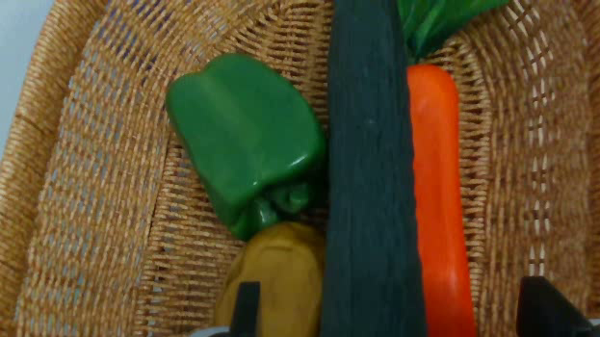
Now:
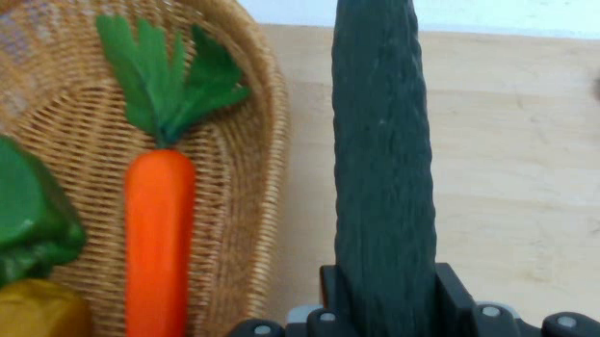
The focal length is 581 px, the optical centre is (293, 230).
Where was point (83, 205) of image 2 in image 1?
hidden
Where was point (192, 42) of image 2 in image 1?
out of view
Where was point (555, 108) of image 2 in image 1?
out of view
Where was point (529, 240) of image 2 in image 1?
out of view
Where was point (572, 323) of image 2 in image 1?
out of view
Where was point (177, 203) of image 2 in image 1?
[453, 129]
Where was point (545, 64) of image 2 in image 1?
out of view
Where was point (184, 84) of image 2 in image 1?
out of view
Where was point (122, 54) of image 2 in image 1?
out of view
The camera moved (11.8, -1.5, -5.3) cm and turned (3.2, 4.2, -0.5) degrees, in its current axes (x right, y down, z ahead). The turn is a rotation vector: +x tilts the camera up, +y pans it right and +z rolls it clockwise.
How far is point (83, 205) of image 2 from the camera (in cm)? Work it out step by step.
In image 1: hidden, so can't triangulate
Depth ≈ 36.6 cm
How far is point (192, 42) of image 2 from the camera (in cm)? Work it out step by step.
In image 1: out of view, so can't triangulate
Depth ≈ 37.6 cm
